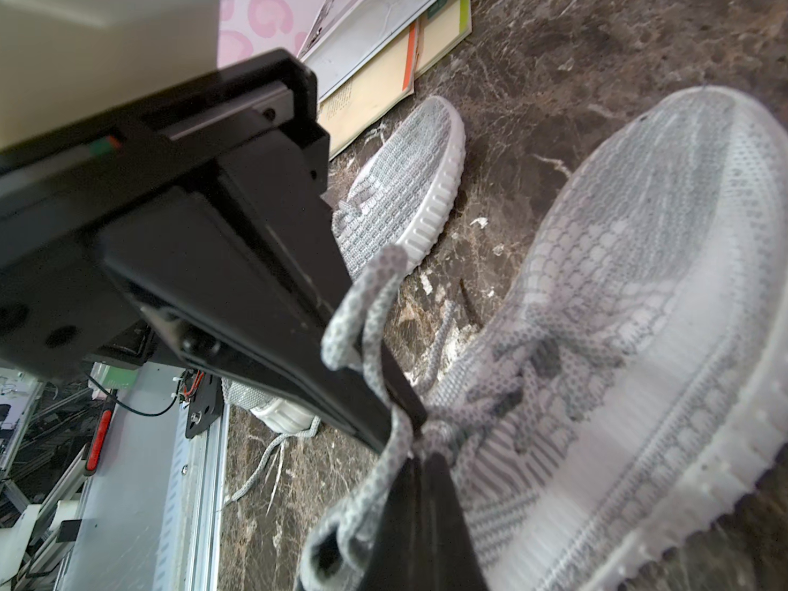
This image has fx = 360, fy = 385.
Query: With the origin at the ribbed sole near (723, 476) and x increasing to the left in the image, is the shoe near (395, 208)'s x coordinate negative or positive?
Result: positive
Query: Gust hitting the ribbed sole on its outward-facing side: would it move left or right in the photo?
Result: left
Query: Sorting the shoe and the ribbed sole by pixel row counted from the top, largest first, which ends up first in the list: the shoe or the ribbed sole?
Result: the ribbed sole
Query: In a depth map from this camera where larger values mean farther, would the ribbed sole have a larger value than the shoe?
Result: no
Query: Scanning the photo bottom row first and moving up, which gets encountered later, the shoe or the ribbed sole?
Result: the shoe
